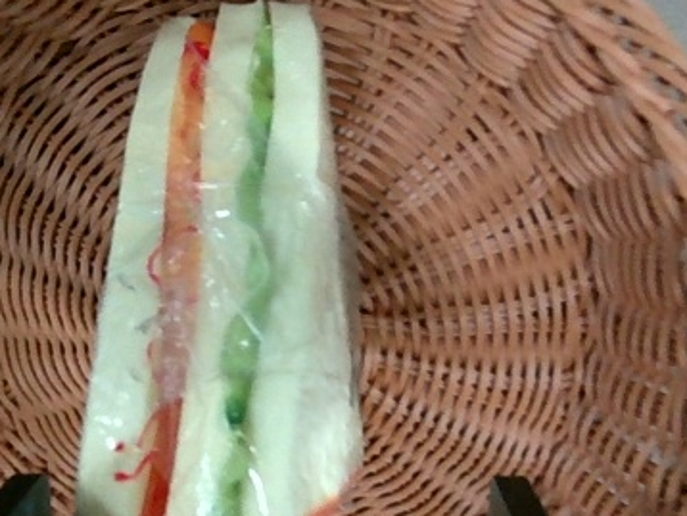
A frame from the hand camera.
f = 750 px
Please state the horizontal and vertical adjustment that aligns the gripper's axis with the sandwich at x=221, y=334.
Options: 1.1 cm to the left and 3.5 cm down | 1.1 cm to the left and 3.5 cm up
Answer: 1.1 cm to the left and 3.5 cm up
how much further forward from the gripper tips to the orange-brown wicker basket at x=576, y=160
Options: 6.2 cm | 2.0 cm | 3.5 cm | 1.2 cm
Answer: 6.2 cm
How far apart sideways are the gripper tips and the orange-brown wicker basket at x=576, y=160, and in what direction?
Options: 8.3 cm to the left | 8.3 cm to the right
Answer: 8.3 cm to the right
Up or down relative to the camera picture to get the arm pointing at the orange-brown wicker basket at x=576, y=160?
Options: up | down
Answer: up
